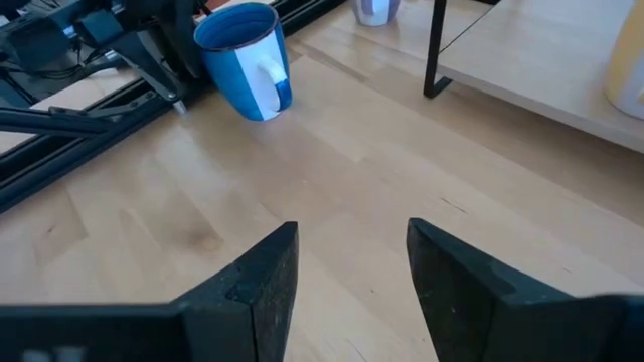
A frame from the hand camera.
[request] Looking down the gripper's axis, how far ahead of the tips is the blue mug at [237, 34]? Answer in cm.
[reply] About 27.8cm along the axis.
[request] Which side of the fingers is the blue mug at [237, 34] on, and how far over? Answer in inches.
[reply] 3.9in to the left to line up with the blue mug at [237, 34].
